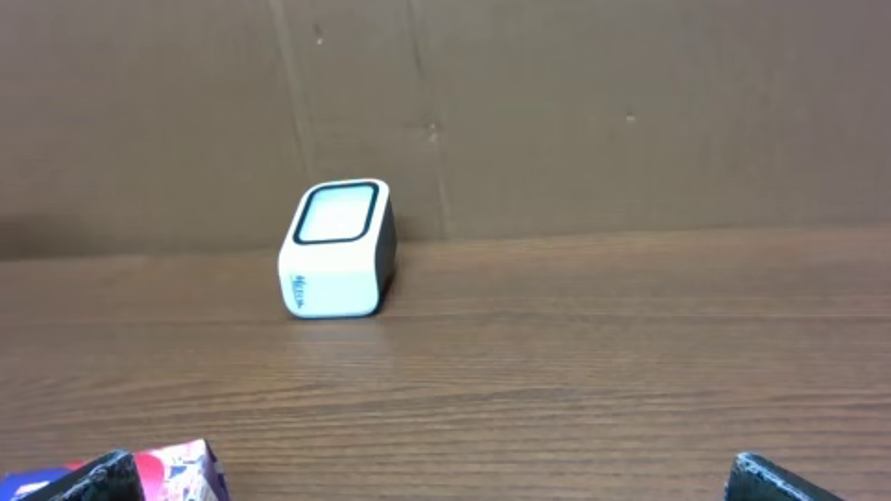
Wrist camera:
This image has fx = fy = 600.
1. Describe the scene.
A white, boxy device with a dark-rimmed square window on top sits on a brown wood-grain surface, in front of a plain brownish backdrop. Part of a colorful printed package shows at the lower left. Dark gripper tips poke in at the bottom corners.
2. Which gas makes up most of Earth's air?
Nitrogen
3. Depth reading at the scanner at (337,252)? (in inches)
20.3
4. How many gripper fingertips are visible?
Two
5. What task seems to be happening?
Possibly handling or scanning a box
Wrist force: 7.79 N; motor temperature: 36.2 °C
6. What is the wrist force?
7.79 N
